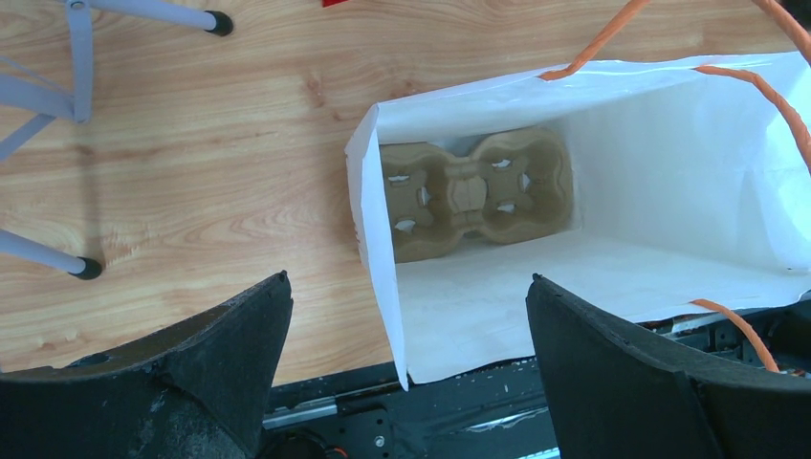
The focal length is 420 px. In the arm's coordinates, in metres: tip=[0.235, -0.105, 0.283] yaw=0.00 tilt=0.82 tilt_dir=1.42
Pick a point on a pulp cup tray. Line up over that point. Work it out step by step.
Pulp cup tray: pixel (474, 192)
Where the gripper would land: (364, 227)
Error right in the image ≈ 0.109 m
Error up in the image ≈ 0.037 m
Image right, in the arm's axes = (cos(yaw), sin(yaw)) = (cos(0.00), sin(0.00)) = (1.000, 0.000)
Image up, in the arm's axes = (-sin(yaw), cos(yaw)) = (0.000, 1.000)
Move = error right × image right + error up × image up = 0.109 × (1.000, 0.000) + 0.037 × (0.000, 1.000) = (0.109, 0.037) m
Goal = tip + move = (0.235, -0.105) + (0.109, 0.037) = (0.344, -0.068) m
Length of the move = √(0.109² + 0.037²) = 0.115 m
Lined up already (within 0.02 m)? 0.115 ≥ 0.02, so no
